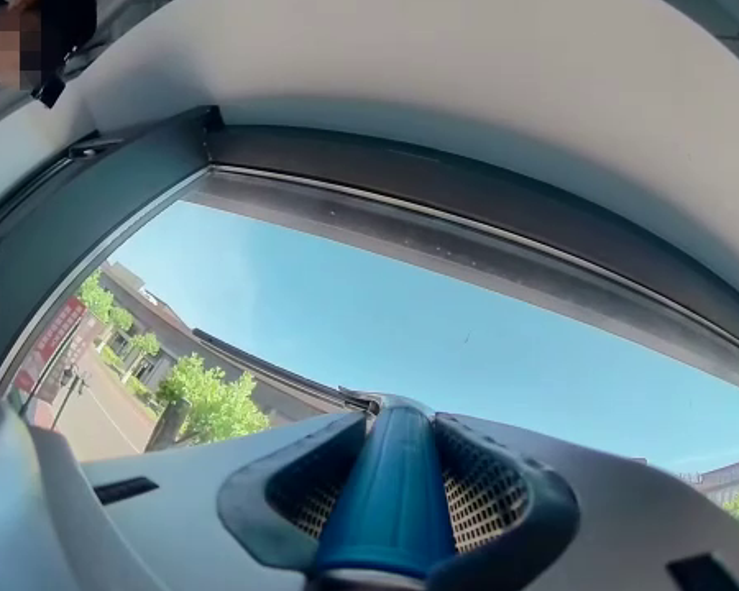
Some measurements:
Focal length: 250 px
Check: the surface at (248, 174) nearer than 0.22m to camera?
Answer: no
For this image, determine the depth of the surface at (605, 271).
Answer: ~0.29m
How far off is the surface at (350, 197) from whoever took this picture?
Answer: ~0.41m
Would the surface at (380, 429) be more than 0.23m from the camera in this shot?
Answer: no
What's the distance from my viewpoint to the surface at (283, 450)?
Answer: ~0.07m
If I'm looking through this camera, how far away is the surface at (350, 417)?
Answer: ~0.10m
